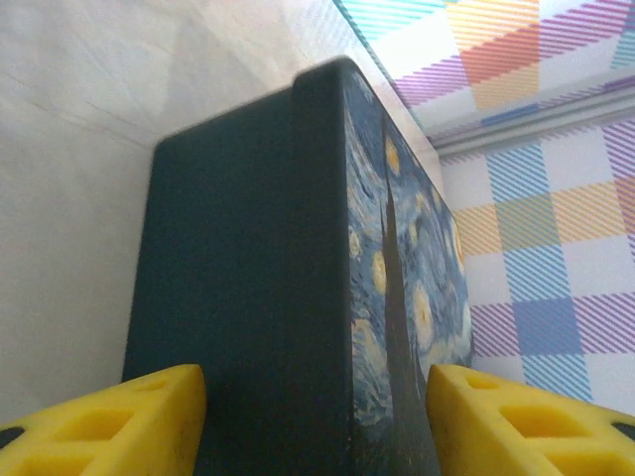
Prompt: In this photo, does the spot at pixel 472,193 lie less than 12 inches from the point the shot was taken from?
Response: no

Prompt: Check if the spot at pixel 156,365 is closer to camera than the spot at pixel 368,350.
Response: no

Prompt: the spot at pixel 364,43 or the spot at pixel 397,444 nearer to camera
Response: spot at pixel 397,444

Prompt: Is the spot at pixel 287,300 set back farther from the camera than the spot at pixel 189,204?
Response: no

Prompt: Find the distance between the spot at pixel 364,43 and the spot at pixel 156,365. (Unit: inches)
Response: 16.8

